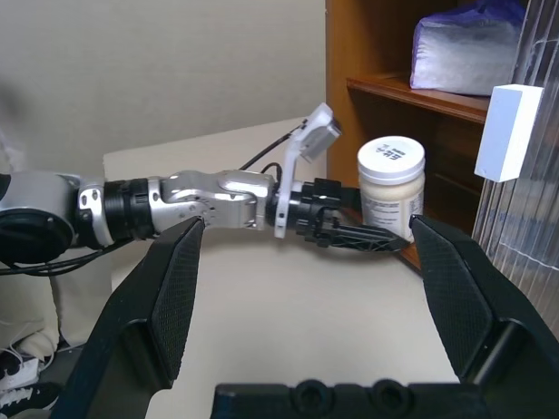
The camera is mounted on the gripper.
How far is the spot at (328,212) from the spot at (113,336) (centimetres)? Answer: 27.8 centimetres
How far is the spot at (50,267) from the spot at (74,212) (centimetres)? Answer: 5.0 centimetres
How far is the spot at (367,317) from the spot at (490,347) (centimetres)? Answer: 26.0 centimetres
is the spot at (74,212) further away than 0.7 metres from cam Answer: no
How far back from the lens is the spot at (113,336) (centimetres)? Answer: 6.4 centimetres
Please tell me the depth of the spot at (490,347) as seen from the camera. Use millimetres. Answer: 70 millimetres
